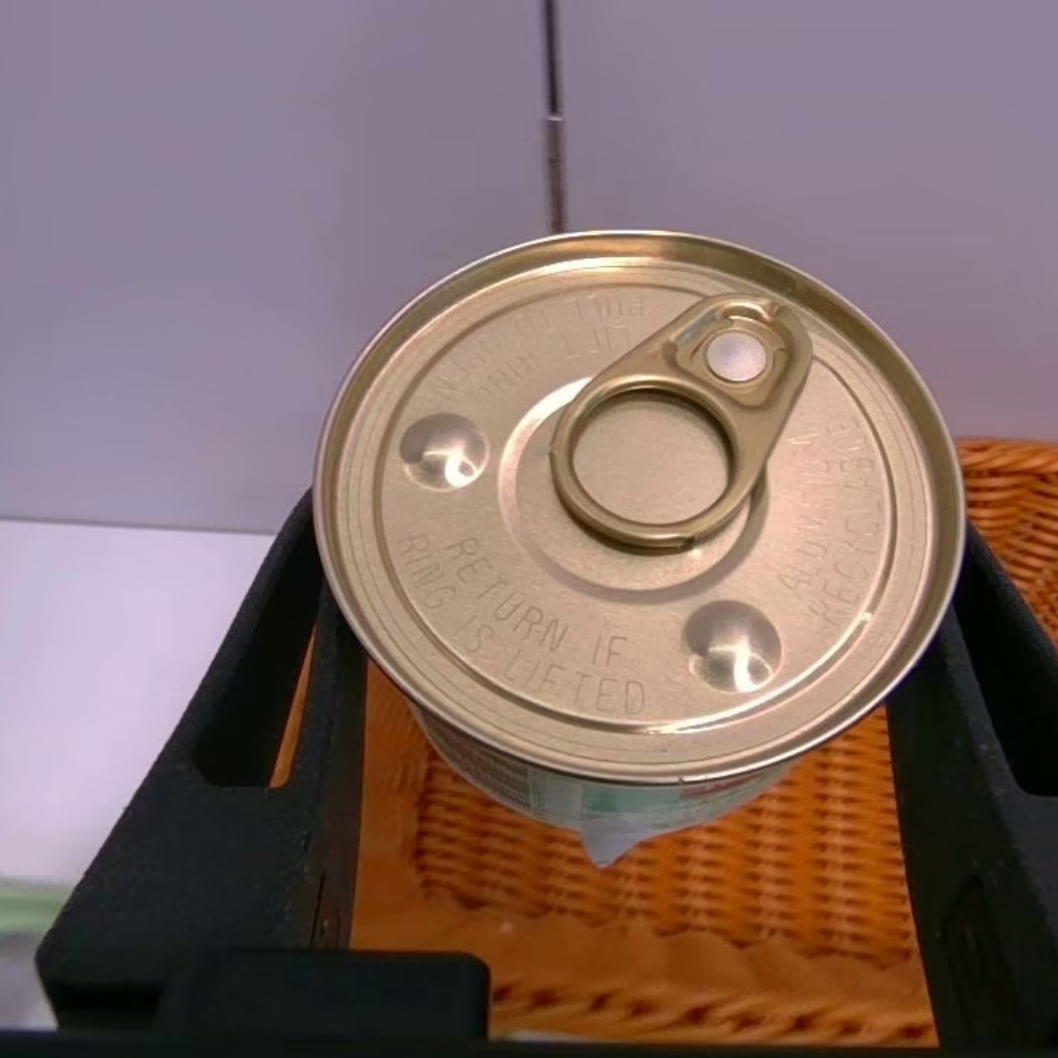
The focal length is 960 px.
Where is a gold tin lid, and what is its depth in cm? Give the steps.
Position in the image: (642, 494)
Opposite edges: (315, 507), (963, 507)
Span in the image = 963 - 315 = 648 px
Actual span ~ 6.7 cm
Distance = focal length * actual span / span in the image = 960 * 6.7 / 648 = 9.9 cm
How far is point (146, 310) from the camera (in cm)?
33.3
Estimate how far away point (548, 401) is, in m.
0.105
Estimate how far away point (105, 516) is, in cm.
44.3
